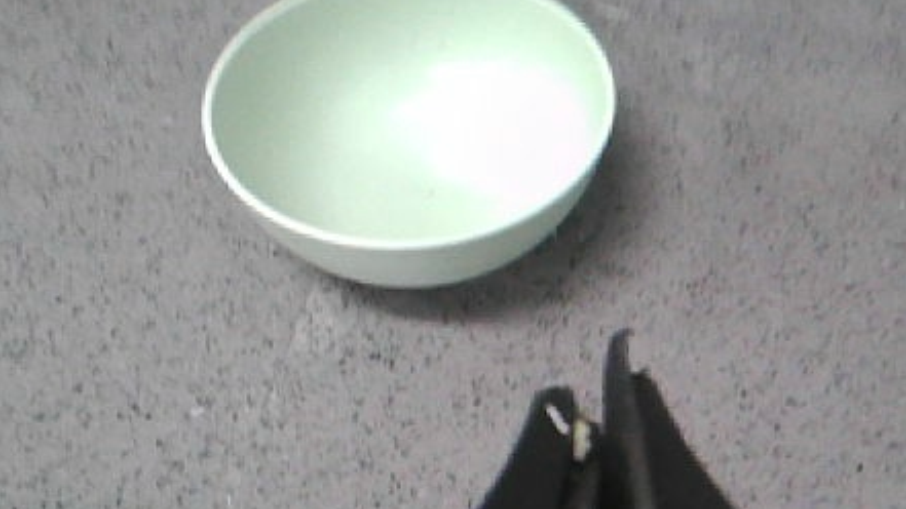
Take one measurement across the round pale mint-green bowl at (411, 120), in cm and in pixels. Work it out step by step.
Actual size: about 13.0 cm
Opposite edges: (202, 126), (613, 126)
Size in the image = 613 - 202 = 411 px
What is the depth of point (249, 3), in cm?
44.6
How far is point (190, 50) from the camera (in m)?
0.42
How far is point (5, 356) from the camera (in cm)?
32.7
